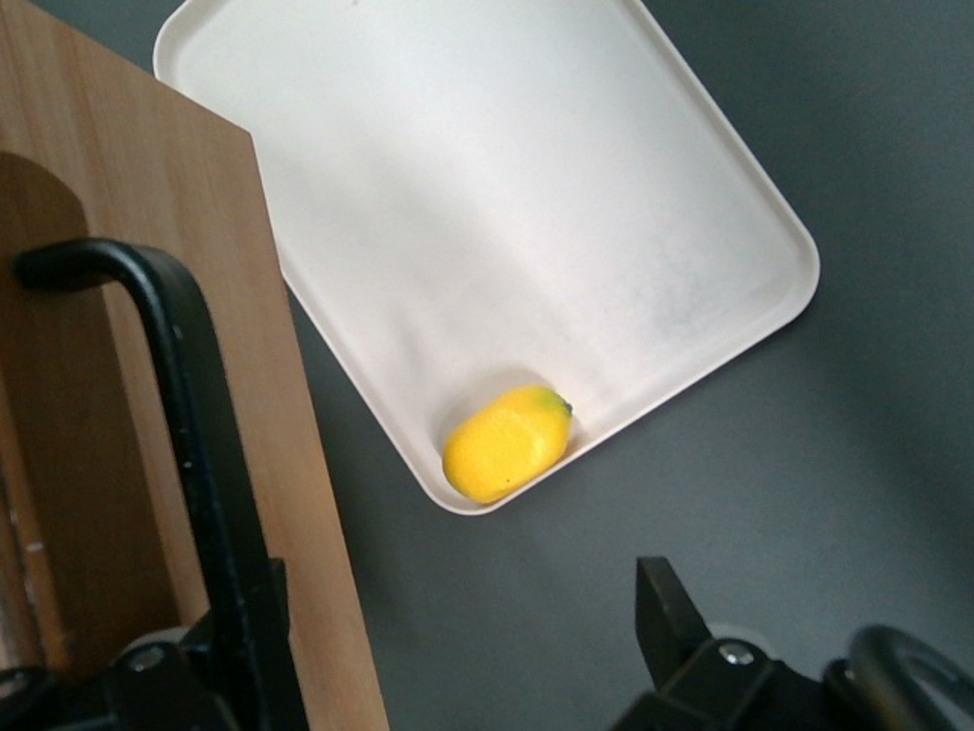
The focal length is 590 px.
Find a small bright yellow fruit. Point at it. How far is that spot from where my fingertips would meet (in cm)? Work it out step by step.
Where the fingertips would meet: pixel (457, 567), depth: about 15.5 cm
Small bright yellow fruit: pixel (512, 440), depth: about 32.2 cm
Forward = object depth - fingertip depth = 32.2 - 15.5 = 16.7 cm
Right of the fingertips: about 1.9 cm
Down from the fingertips: about -1.2 cm
Straight-line distance = sqrt(forward^2 + right^2 + down^2) = sqrt(16.7^2 + 1.9^2 + (-1.2)^2) = 16.9 cm
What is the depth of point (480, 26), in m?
0.349
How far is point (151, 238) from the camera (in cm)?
16.0
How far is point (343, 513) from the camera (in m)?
0.398
